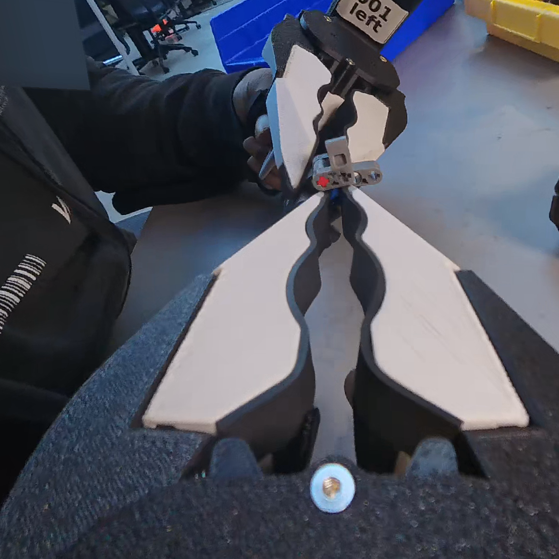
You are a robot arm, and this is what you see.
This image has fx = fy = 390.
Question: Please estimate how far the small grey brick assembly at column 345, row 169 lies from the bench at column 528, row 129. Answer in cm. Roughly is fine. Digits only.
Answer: 22

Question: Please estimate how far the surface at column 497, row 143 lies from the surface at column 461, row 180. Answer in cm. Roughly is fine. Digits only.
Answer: 5

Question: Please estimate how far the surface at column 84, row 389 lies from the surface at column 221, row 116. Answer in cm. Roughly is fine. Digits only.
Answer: 28

